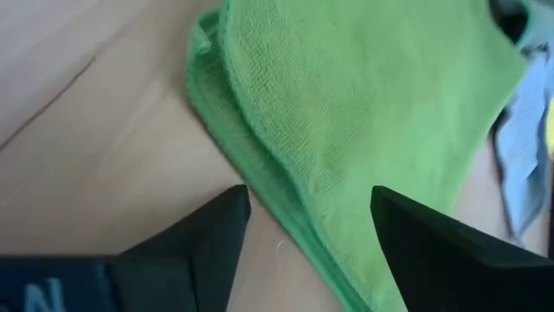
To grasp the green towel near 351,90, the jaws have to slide right.
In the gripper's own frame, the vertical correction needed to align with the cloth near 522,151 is 5cm down.
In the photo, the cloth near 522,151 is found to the right of the gripper.
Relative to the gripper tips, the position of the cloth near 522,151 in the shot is higher.
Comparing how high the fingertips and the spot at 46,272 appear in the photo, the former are higher.
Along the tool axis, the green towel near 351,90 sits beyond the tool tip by 4cm.
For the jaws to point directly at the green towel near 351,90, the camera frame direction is up.
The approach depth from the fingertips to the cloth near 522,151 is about 21cm.
